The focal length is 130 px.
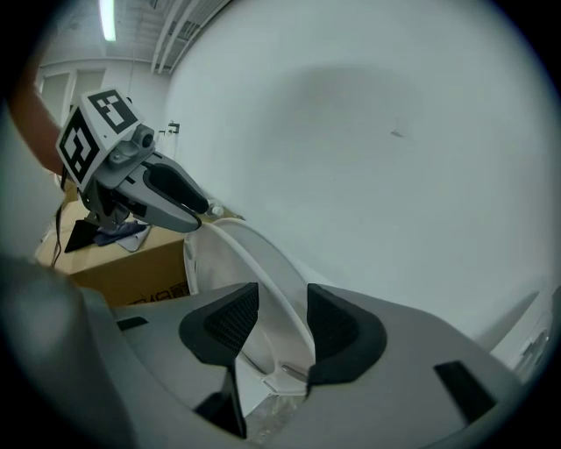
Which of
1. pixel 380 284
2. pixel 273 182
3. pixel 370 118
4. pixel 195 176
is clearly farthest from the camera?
pixel 195 176

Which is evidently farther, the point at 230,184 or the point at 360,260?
the point at 230,184

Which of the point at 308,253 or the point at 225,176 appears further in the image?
the point at 225,176

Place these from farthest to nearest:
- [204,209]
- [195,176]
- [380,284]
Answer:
[195,176] → [380,284] → [204,209]

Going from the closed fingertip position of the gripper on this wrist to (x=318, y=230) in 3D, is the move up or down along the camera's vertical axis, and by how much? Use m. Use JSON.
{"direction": "up", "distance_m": 0.031}

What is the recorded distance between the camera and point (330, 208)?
0.320 m

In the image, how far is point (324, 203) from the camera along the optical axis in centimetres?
32.6

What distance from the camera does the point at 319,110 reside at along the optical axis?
27.9cm

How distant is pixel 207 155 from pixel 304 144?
1.968 ft

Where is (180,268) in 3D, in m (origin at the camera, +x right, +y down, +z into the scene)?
(-0.345, 0.160, 0.373)

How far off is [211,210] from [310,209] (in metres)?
0.384

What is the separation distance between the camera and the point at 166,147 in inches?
48.93

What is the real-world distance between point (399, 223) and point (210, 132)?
0.880 m

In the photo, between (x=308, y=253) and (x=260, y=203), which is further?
(x=260, y=203)

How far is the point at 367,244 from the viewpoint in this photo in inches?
10.99

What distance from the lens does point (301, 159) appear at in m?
0.339

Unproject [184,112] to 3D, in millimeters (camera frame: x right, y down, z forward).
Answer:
(-912, -1027, 866)

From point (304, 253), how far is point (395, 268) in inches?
9.63

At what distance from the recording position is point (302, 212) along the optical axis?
0.368 meters

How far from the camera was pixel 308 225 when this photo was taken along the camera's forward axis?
365 millimetres

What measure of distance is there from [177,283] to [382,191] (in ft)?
2.213

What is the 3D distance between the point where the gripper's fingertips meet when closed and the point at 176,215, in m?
0.121

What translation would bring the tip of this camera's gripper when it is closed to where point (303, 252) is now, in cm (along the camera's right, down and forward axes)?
(7.3, 3.7, 28.1)

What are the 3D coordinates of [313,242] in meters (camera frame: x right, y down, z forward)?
(0.089, 0.058, 0.363)

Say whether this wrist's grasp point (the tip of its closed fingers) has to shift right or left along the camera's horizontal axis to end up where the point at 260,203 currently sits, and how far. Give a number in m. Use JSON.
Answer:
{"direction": "left", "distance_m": 0.066}

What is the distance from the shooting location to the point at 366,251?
282 mm

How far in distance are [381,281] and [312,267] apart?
0.192 metres
